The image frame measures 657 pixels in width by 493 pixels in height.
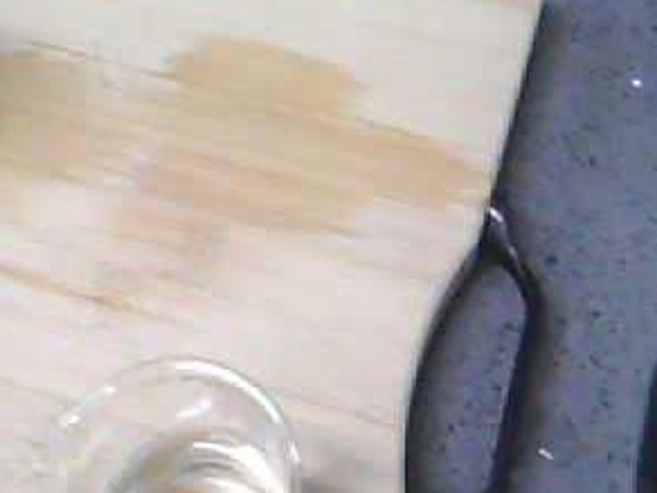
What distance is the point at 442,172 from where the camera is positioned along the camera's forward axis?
31.2 cm

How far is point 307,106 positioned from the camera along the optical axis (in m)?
0.324

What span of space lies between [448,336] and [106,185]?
4.13 inches

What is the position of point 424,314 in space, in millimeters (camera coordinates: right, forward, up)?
(25, 290, -17)

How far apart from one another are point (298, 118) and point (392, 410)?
93 mm

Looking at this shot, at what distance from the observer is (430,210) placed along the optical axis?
306 millimetres

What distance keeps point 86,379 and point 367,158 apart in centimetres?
9.9

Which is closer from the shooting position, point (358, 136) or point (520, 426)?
point (520, 426)

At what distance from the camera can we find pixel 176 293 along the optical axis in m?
0.295

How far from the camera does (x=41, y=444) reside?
27.7 cm

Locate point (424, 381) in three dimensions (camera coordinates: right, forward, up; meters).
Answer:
(0.025, 0.301, -0.036)

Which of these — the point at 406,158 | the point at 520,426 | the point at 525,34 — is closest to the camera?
the point at 520,426

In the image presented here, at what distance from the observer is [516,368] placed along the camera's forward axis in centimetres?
29.6

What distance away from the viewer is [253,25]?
34.1cm

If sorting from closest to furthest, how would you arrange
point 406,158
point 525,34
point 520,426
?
point 520,426, point 406,158, point 525,34

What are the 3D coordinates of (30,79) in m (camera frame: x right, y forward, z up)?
(-0.092, 0.333, 0.051)

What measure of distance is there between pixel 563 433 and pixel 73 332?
0.424 ft

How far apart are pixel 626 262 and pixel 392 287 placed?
0.071 meters

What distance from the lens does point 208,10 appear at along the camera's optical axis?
0.345 m

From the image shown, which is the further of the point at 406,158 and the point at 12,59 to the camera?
the point at 12,59

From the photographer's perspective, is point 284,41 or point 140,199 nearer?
point 140,199

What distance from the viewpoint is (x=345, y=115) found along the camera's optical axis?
32.3 centimetres

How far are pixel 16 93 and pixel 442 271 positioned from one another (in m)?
0.140
